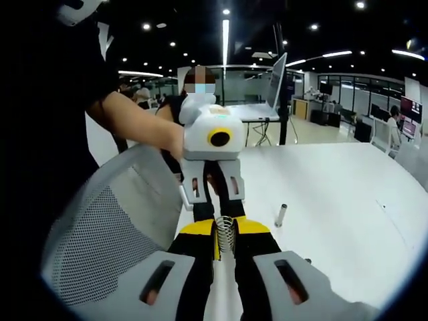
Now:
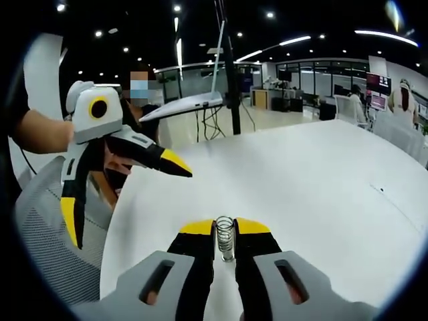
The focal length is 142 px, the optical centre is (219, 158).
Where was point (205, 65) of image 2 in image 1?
[249, 68]
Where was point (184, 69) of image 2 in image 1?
[228, 69]
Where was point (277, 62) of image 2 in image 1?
[319, 73]
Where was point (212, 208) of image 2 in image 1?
[267, 196]
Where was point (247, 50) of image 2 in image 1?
[291, 58]
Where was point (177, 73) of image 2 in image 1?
[221, 72]
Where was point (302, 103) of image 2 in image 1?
[340, 119]
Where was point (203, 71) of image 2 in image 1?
[247, 73]
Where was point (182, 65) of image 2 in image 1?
[227, 65]
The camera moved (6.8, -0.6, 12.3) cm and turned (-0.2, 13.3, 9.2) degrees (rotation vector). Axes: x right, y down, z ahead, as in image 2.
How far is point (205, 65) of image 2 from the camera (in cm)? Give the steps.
Same point in image 1: (249, 68)
Lens distortion: too large to triangulate
Depth: about 474.9 cm
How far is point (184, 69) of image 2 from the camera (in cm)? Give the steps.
Same point in image 1: (228, 69)
Lens distortion: too large to triangulate
Depth: about 470.3 cm
